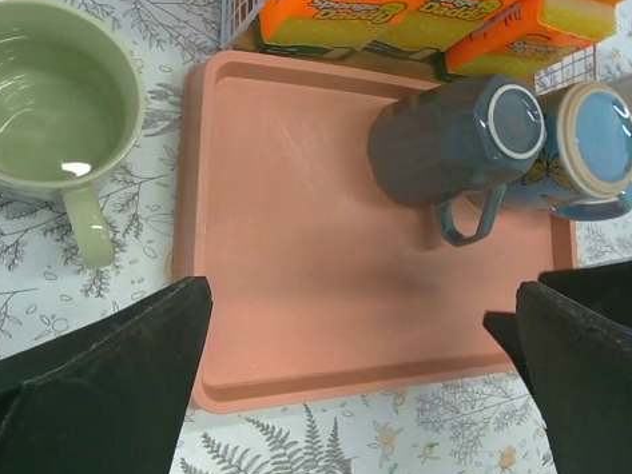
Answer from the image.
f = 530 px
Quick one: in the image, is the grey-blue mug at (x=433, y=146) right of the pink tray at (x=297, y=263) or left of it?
right
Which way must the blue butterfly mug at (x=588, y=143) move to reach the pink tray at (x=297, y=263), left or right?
left
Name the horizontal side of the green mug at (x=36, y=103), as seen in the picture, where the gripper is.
right
